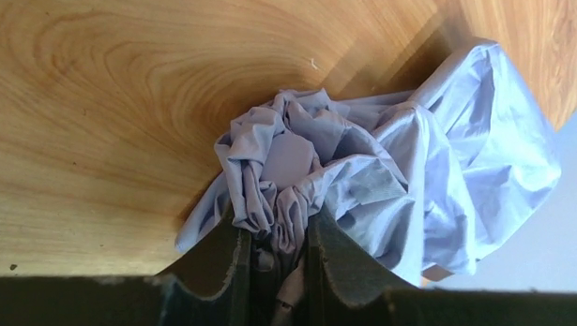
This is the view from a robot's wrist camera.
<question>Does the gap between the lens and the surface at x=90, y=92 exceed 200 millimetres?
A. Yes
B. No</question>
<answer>B</answer>
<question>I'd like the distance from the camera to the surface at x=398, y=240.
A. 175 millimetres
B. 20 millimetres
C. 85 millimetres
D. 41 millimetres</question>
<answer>A</answer>
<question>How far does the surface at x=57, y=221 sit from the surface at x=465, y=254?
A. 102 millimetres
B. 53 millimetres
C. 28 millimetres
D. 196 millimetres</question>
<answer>D</answer>
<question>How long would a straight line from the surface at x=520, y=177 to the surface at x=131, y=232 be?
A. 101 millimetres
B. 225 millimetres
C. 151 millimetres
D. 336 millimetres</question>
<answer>B</answer>
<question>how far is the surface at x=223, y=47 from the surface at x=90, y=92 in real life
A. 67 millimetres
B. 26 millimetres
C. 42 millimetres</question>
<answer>C</answer>
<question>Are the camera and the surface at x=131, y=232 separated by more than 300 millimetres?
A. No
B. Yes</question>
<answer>A</answer>
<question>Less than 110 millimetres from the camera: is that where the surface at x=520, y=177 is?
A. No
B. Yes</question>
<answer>A</answer>
